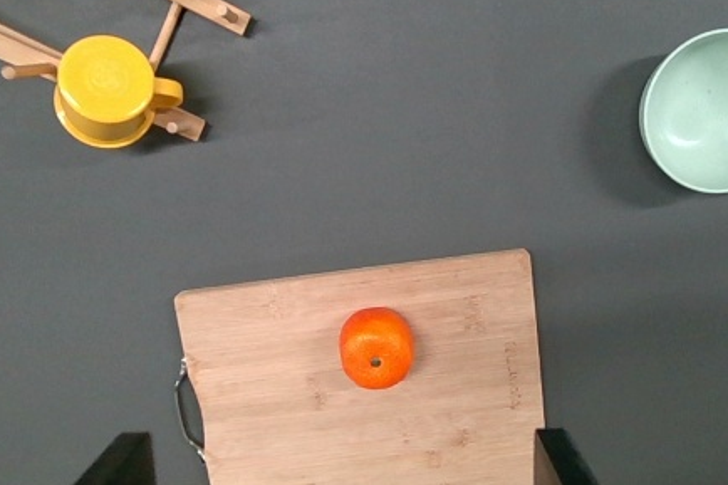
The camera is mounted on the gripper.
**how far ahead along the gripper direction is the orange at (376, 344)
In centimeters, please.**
Still 38.3 centimeters.

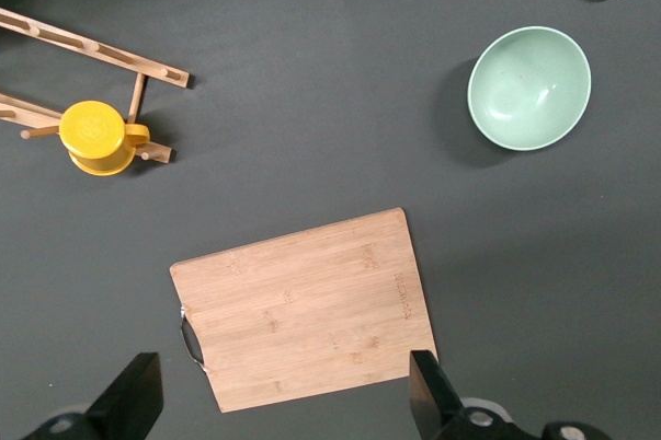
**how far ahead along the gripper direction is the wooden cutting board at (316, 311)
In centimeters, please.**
Still 41.7 centimeters.

